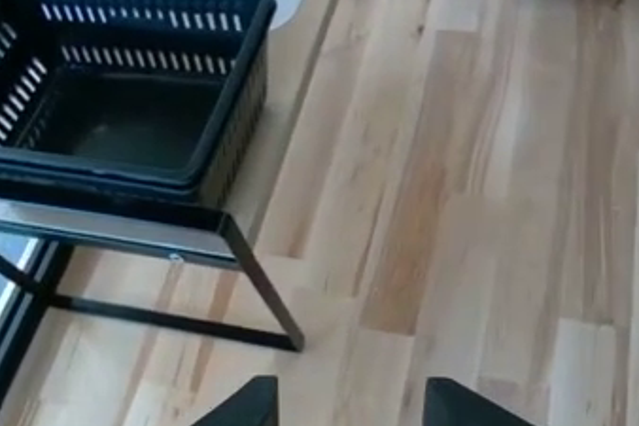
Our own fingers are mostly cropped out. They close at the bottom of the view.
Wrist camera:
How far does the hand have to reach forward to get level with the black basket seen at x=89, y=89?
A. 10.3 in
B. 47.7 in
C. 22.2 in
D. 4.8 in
A. 10.3 in
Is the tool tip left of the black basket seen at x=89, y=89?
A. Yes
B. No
B. No
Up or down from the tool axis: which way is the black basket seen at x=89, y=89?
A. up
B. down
A. up
